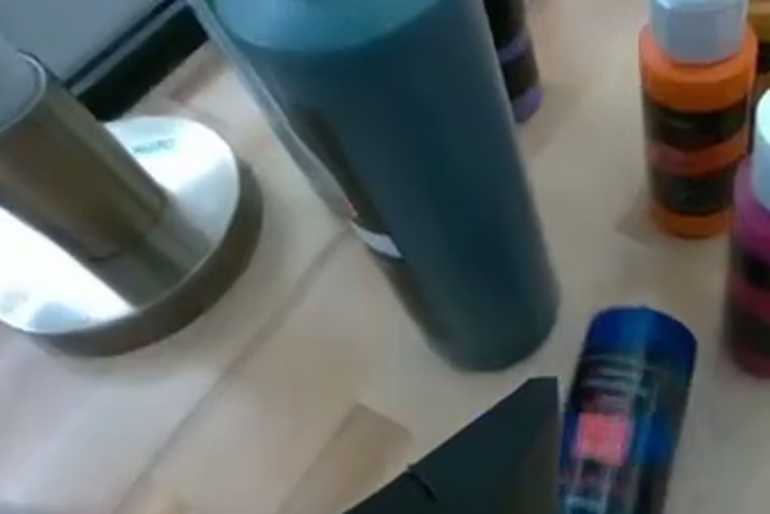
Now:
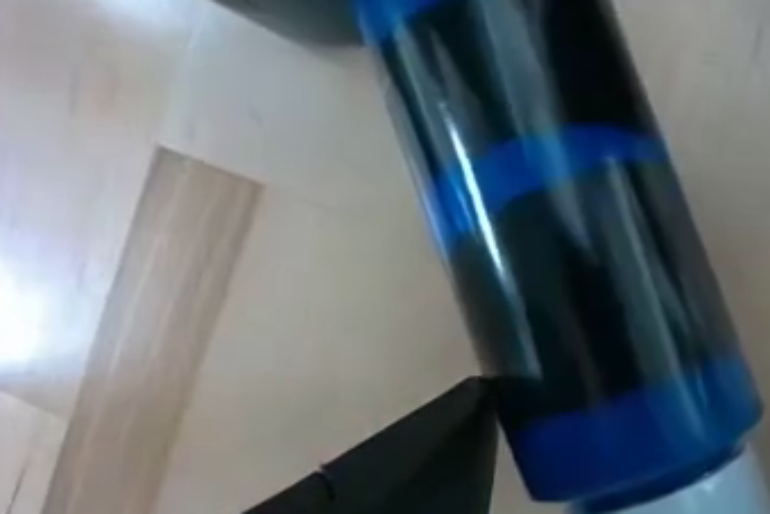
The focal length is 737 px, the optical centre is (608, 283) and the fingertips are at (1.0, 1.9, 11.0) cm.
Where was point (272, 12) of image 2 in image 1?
[453, 344]
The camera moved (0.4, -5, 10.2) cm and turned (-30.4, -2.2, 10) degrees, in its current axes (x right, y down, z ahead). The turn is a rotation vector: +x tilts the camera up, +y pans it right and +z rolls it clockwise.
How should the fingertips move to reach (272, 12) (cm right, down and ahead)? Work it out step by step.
Match in image 1: (453, 344)
Lens distortion: small
With the camera's turn undone = (453, 344) rotated by (30.4, 2.2, -10) degrees = (447, -40)
Disparity in x = 447 - 272 = 175 px
Pixels from centre = 447 - 608 = -161 px
Depth = (focal length · move right - pixels from centre · move ahead) / disparity = (737 · 0.4 - (-161) · 10.2) / 175 = (294.8 - (-1642.2)) / 175 = 1937 / 175 = 11.1 cm
Right of the camera = (x - centre x) · depth / focal length = (272 - 608) · 11.1 / 737 = -5.1 cm
Down from the camera = (y - centre y) · depth / focal length = (12 - 283) · 11.1 / 737 = -4.1 cm
From the fingertips = (right, down, depth) - fingertips = (-5.1, -4.1, 11.1) - (1.0, 1.9, 11.0) = (-6.1, -6.0, 0.1) cm
Would the fingertips close on that exact spot? no
